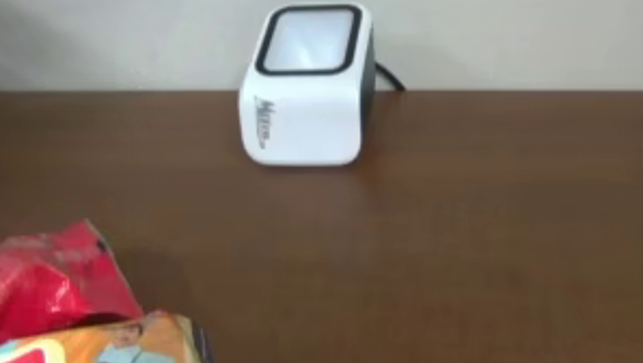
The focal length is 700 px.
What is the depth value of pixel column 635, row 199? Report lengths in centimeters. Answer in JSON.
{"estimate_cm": 44}

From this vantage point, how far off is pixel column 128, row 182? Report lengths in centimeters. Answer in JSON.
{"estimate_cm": 54}

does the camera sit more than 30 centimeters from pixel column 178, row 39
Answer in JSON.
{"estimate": true}

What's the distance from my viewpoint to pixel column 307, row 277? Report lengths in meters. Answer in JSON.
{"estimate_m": 0.41}

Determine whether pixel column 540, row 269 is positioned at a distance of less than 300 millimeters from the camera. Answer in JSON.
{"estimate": false}

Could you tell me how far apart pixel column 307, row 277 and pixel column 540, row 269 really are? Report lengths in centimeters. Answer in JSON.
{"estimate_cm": 13}

